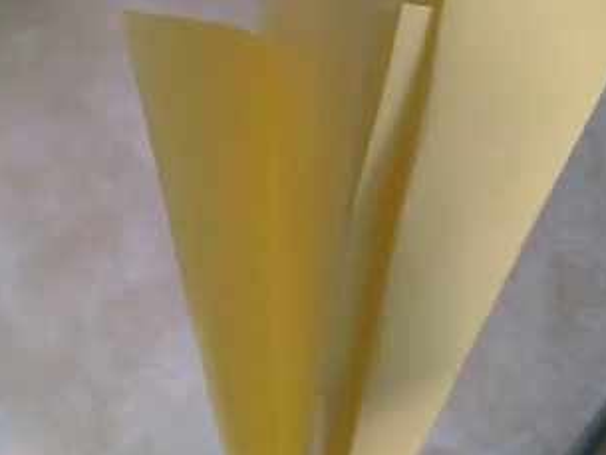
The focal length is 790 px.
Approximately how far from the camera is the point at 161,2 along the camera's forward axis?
8.63 inches

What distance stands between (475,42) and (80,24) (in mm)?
139

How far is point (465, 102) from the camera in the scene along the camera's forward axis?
3.38 inches

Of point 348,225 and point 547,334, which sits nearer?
point 348,225

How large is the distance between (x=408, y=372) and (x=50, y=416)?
129mm

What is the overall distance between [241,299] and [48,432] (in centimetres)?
11.5

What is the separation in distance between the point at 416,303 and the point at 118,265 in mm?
135

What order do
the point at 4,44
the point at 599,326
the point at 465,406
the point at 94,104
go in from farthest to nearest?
the point at 599,326
the point at 465,406
the point at 94,104
the point at 4,44

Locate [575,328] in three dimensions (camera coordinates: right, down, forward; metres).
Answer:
(0.175, 0.064, 0.533)

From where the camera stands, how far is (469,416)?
40.2 centimetres

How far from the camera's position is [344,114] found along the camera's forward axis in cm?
8.7

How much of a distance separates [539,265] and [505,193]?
400mm

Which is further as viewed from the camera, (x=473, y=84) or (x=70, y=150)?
(x=70, y=150)

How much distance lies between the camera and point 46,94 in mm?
188

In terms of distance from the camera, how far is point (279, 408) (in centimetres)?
10.0

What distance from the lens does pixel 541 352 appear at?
0.484 metres

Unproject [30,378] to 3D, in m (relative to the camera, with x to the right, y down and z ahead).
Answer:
(-0.067, 0.037, 0.189)

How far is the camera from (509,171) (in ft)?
0.311

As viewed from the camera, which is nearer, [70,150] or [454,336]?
[454,336]

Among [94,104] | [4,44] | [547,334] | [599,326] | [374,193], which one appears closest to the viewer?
[374,193]

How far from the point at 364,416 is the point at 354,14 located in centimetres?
4.5

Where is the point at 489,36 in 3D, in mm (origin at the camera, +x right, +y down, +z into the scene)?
(20, -21, 85)

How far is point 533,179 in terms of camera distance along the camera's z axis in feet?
0.322
